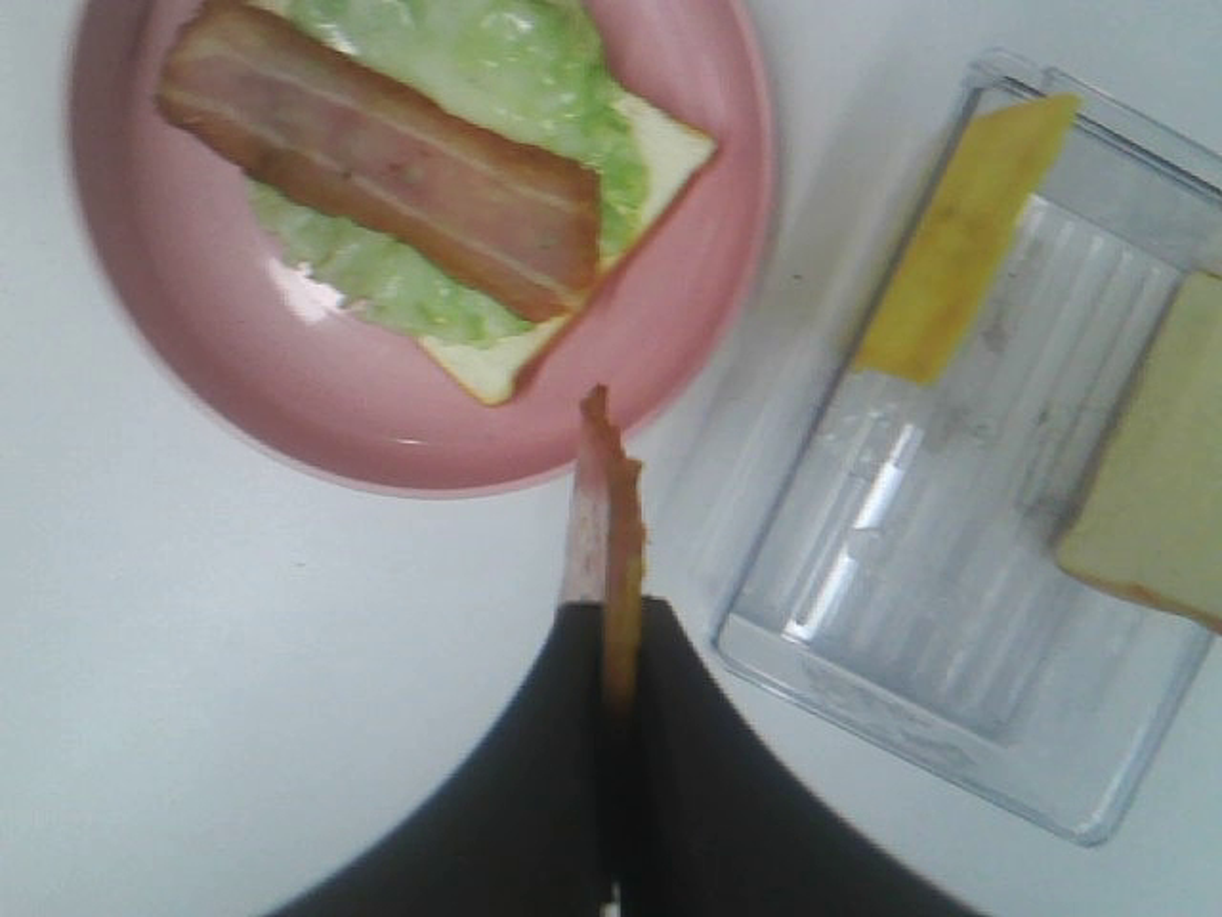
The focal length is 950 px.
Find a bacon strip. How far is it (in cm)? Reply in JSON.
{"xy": [503, 211], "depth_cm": 28.2}
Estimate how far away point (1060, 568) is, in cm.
31.9
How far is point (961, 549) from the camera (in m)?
0.33
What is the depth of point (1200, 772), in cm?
33.7
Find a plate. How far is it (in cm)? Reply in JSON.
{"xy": [319, 386], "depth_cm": 30.4}
